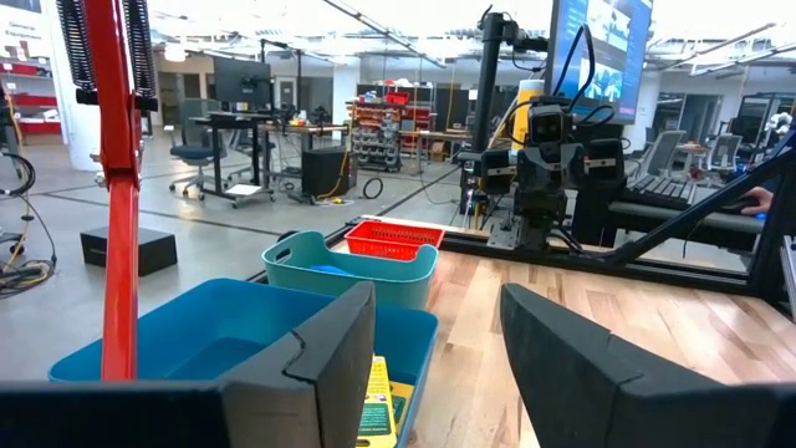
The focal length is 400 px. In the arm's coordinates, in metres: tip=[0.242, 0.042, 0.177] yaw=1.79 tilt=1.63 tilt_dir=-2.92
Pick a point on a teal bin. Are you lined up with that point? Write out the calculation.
Teal bin: pixel (404, 284)
Spot straight below the gripper: below the image
Gap right in the image: about -0.001 m
Gap up in the image: about 0.287 m
Image right, in the arm's axes = (cos(yaw), sin(yaw)) = (cos(1.79), sin(1.79)) = (-0.217, 0.976)
Image up, in the arm's axes = (-sin(yaw), cos(yaw)) = (-0.976, -0.217)
Move = gap right * image right + gap up * image up = -0.001 * (-0.217, 0.976) + 0.287 * (-0.976, -0.217) = (-0.280, -0.063) m
Goal = tip + move = (0.242, 0.042) + (-0.280, -0.063) = (-0.038, -0.021) m
Distance to move = sqrt((-0.280)^2 + (-0.063)^2) = 0.287 m
Lined up (within 0.02 m)? 0.287 >= 0.02, so no
